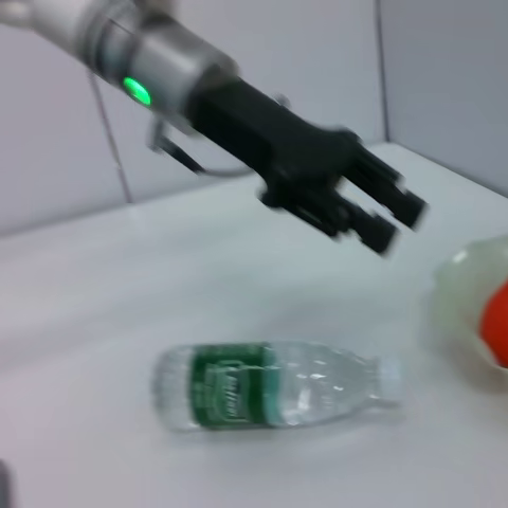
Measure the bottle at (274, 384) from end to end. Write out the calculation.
Real span ≈ 16.3 cm
Edge pixels: (152, 389), (384, 380)
Span in the image = √((384 - 152)² + (389 - 380)²) = 232 px
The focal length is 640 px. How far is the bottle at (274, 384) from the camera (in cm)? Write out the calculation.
Distance = focal length × real span / span in the image = 640 × 16.3 / 232 = 45.0 cm
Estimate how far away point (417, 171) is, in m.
0.885
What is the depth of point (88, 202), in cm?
86.0
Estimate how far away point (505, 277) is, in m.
0.566
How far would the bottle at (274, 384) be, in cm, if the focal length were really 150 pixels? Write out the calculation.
Distance = focal length × real span / span in the image = 150 × 16.3 / 232 = 10.5 cm
